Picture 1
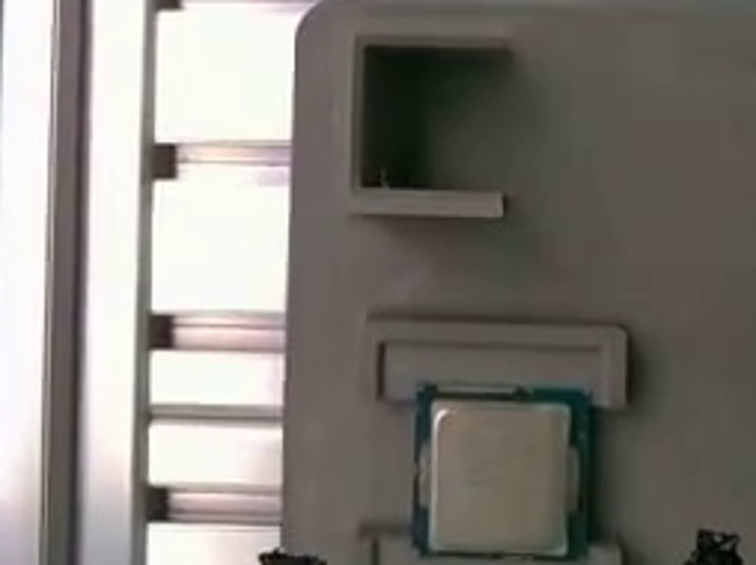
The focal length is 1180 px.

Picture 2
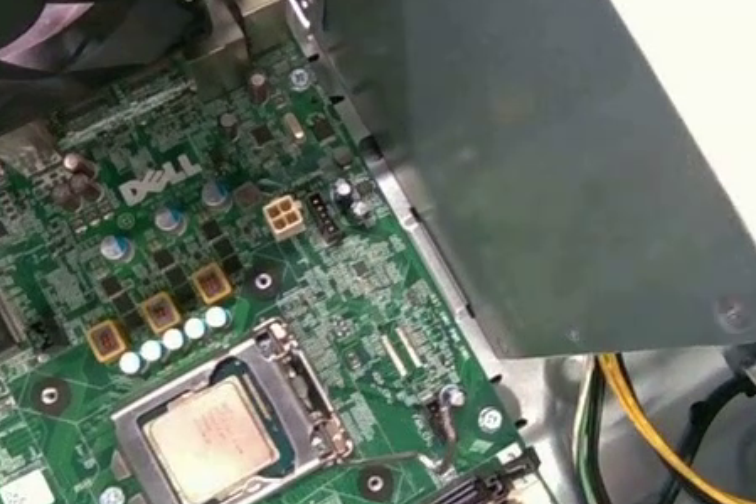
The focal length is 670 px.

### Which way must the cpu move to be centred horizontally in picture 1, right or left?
left

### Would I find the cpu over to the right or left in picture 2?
left

